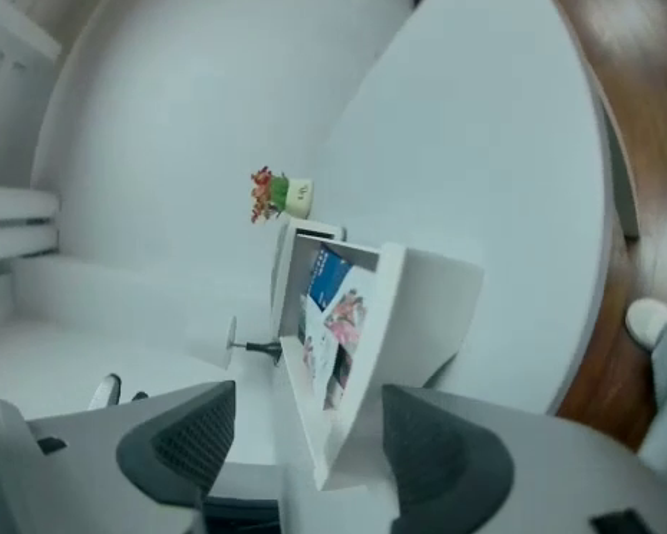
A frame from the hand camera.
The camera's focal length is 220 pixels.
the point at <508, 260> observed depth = 9.6 cm
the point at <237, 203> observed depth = 114.2 cm
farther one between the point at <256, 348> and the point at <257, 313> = the point at <257, 313>
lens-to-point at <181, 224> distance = 106.4 cm
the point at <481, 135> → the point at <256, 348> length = 87.5 cm
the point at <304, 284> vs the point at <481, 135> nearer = the point at <481, 135>
